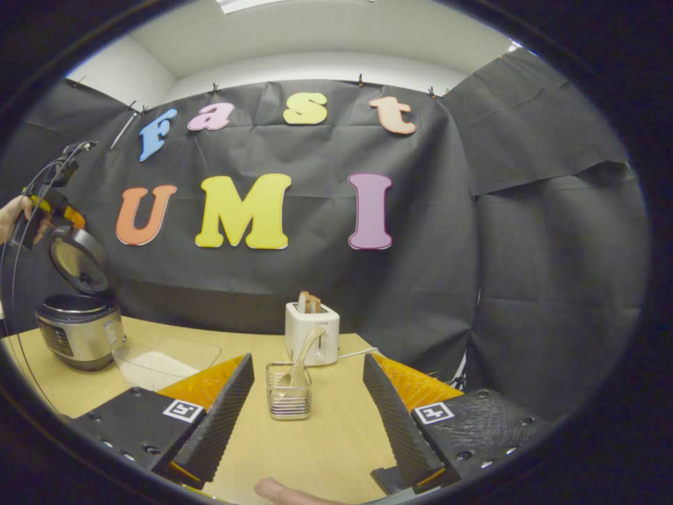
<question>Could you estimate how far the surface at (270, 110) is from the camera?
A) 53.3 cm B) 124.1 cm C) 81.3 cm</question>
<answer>C</answer>
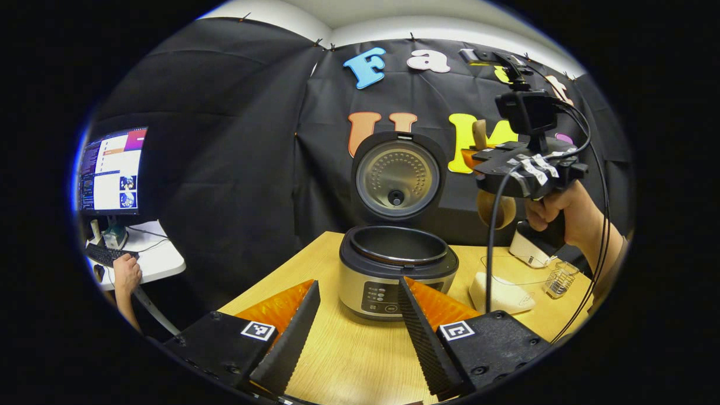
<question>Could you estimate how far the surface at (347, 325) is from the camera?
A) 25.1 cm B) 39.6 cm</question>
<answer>A</answer>
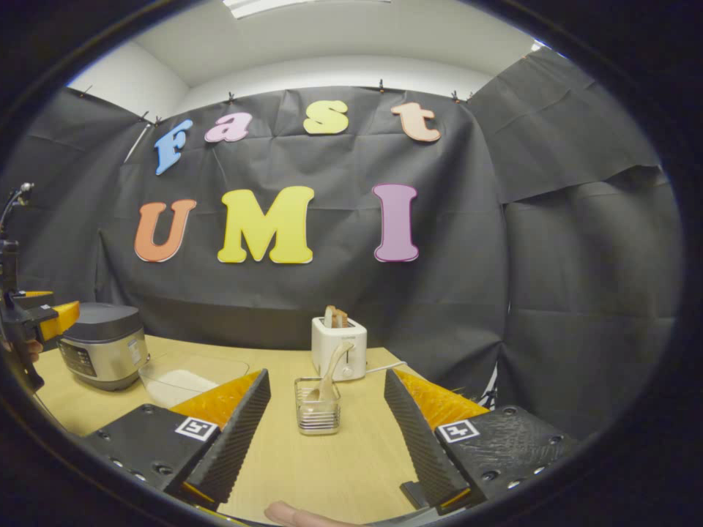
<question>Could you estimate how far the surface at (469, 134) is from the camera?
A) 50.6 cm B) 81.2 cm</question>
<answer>B</answer>
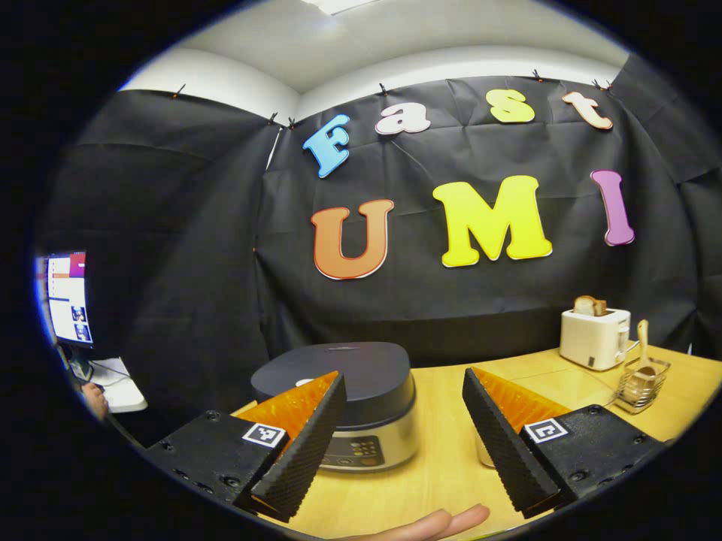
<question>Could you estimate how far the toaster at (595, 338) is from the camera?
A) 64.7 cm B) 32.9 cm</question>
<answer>B</answer>
